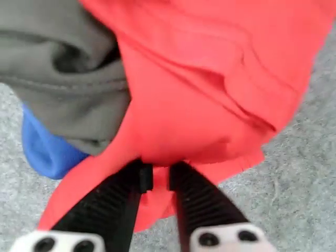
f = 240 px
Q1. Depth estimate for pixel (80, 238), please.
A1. Depth: 2.9 in.

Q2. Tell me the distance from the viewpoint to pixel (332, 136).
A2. That's 6.8 in.

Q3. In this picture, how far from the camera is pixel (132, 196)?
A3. It's about 4.0 in away.

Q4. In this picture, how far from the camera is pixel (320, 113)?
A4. The depth is 6.6 in.

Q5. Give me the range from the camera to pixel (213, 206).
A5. It's about 3.5 in away.

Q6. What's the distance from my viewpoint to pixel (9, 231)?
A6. I'd say 7.6 in.

